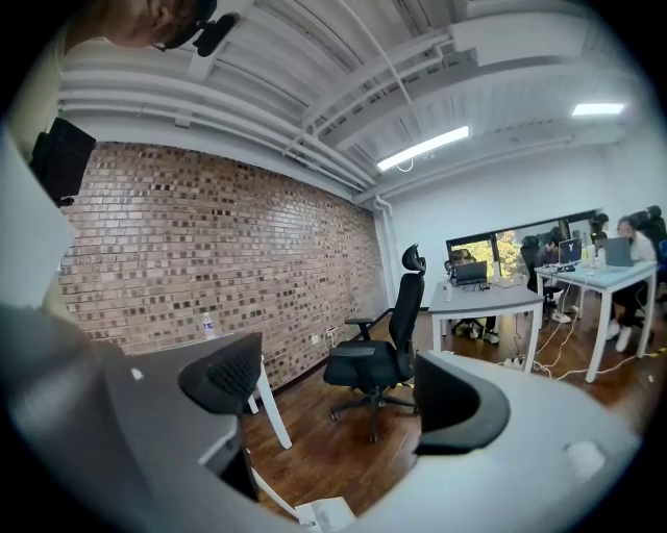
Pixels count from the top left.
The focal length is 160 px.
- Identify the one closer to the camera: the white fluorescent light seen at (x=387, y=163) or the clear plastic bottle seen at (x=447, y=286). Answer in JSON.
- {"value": "clear plastic bottle"}
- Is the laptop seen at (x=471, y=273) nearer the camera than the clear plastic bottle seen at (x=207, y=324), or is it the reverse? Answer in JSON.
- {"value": "clear plastic bottle"}
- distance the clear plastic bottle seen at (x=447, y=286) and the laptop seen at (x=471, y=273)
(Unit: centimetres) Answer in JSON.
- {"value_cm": 63.5}
